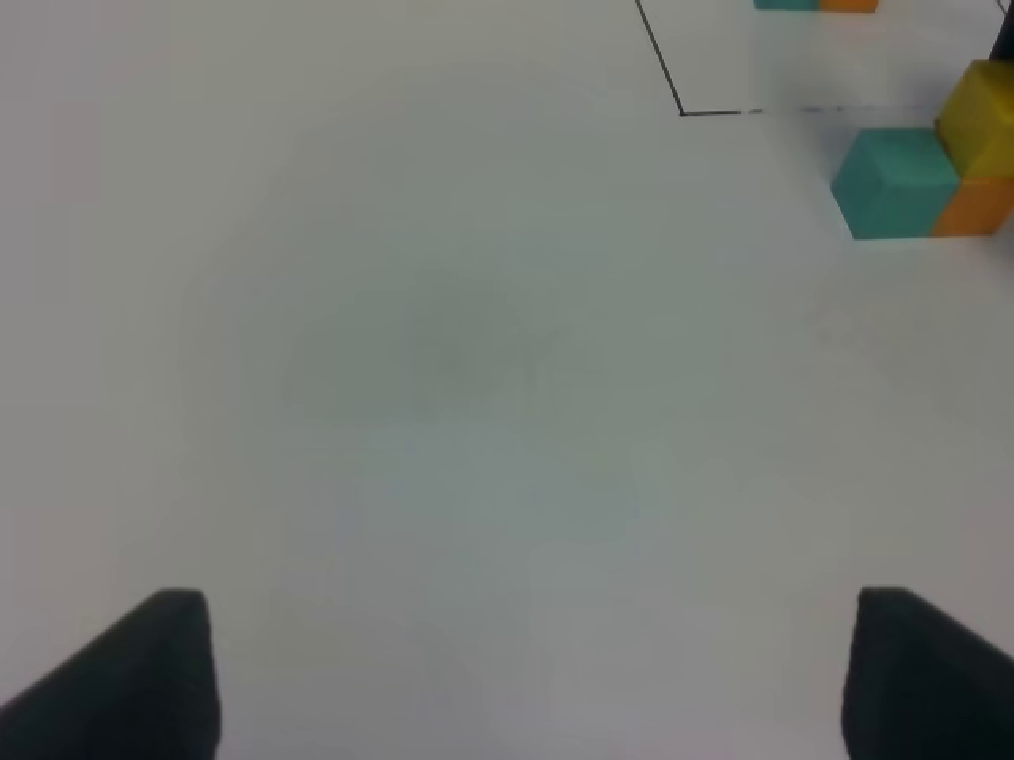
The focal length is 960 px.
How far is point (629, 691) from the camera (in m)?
0.346
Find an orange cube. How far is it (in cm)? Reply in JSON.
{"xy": [979, 206], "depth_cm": 48.9}
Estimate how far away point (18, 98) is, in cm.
48.9
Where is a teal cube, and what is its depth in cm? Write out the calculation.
Position in the image: (895, 182)
Edges: (832, 183), (959, 183)
Size in the image = 959 - 832 = 127 px
Actual size: about 6.2 cm
Distance from the camera = focal length * actual size / size in the image = 960 * 6.2 / 127 = 46.9 cm
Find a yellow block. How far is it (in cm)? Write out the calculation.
Position in the image: (976, 119)
Edges: (975, 62), (975, 178)
Size in the image = 178 - 62 = 116 px
Actual size: about 5.4 cm
Distance from the camera = focal length * actual size / size in the image = 960 * 5.4 / 116 = 44.7 cm
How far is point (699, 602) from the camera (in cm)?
36.9
